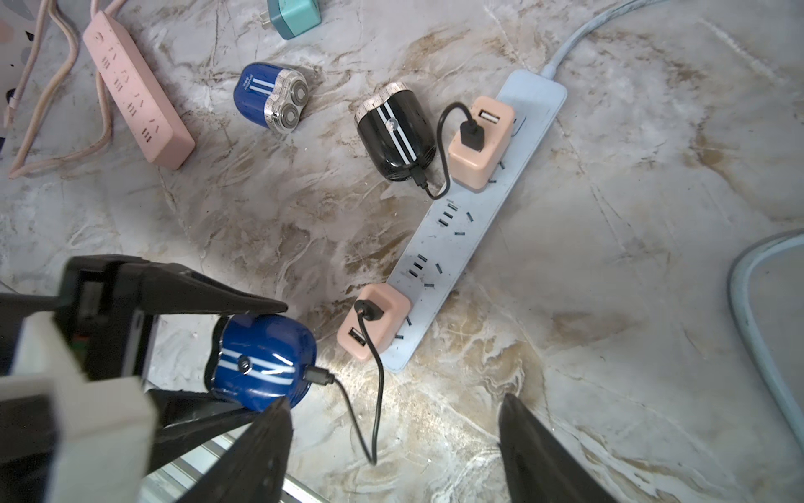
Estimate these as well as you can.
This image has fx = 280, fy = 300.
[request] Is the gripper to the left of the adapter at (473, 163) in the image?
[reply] yes
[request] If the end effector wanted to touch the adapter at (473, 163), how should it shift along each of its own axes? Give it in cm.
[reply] right by 4.4 cm, then up by 5.7 cm, then forward by 10.5 cm
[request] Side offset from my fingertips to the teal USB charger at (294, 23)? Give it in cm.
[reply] left by 10.6 cm
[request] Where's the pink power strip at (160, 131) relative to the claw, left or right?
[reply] left
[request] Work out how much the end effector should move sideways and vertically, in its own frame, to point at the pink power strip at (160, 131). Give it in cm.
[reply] left by 25.1 cm, then up by 5.9 cm
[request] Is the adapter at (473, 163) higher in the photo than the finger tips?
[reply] yes
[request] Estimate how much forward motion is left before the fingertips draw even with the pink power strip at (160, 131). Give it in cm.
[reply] 25.2 cm
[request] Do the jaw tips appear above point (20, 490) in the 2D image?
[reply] yes
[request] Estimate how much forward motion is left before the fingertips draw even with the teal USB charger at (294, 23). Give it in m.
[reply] 0.290 m
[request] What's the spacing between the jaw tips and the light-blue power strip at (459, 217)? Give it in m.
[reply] 0.139 m
